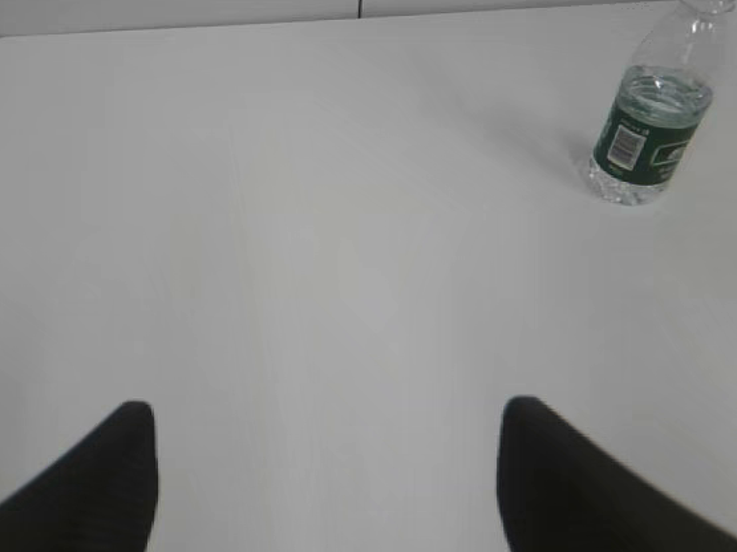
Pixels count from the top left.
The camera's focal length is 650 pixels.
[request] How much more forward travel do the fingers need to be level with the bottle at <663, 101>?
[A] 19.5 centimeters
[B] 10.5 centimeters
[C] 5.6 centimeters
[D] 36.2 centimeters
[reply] [D] 36.2 centimeters
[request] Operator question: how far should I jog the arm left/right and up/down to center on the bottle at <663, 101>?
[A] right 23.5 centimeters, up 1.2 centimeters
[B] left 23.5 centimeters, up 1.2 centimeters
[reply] [A] right 23.5 centimeters, up 1.2 centimeters
